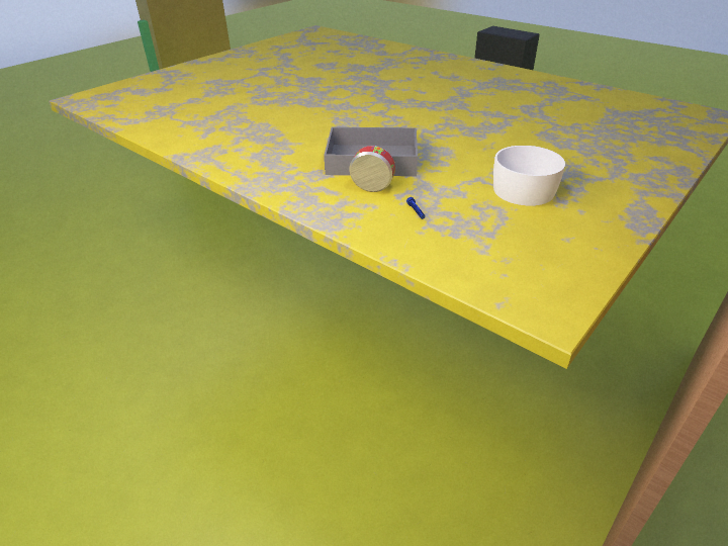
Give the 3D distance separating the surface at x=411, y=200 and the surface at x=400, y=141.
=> ~259 mm
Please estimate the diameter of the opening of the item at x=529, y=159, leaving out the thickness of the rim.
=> ~121 mm
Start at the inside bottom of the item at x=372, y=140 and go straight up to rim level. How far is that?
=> ~41 mm
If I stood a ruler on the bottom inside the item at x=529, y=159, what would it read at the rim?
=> ~59 mm
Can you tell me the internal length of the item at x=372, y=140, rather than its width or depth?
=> ~181 mm
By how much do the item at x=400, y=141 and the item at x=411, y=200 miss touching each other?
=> ~108 mm
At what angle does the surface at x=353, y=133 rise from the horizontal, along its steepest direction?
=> ~90 deg
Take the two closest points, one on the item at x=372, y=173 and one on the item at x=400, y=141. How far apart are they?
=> ~30 mm
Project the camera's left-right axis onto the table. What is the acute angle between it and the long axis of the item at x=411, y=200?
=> ~72 deg
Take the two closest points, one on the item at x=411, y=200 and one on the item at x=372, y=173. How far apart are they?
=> ~51 mm
